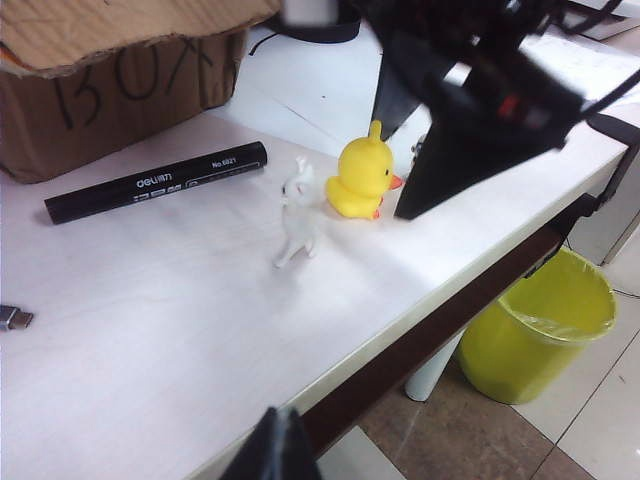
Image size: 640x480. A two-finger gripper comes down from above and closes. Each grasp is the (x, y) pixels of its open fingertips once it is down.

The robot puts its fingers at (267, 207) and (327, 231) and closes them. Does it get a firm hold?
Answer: Yes

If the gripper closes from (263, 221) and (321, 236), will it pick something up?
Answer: Yes

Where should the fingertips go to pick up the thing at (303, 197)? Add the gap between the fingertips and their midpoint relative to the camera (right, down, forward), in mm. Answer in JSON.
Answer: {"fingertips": [[267, 209], [329, 227]], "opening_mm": 38, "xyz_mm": [-17, -13, 259]}

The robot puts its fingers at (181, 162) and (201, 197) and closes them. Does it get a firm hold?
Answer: Yes

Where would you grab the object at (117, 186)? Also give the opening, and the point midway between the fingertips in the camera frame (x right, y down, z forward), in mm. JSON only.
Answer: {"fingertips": [[174, 158], [251, 189]], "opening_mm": 64, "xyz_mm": [-79, -46, 311]}

